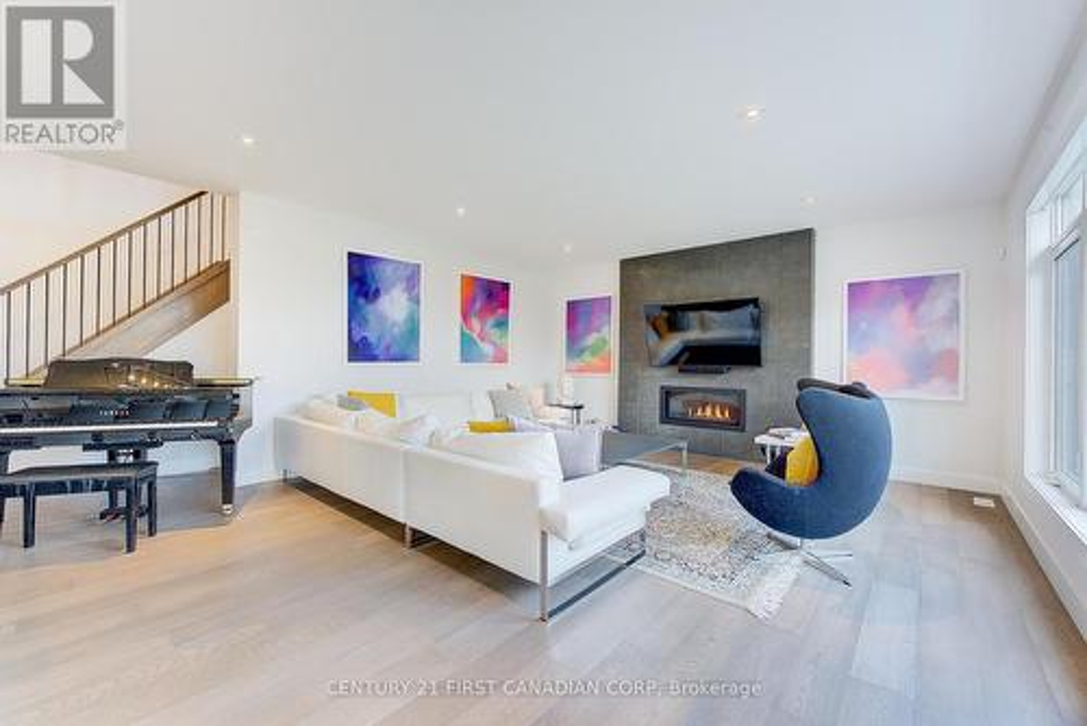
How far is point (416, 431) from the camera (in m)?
3.068
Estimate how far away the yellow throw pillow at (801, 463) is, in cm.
277.0
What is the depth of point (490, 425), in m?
2.941
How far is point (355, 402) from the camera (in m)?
4.459
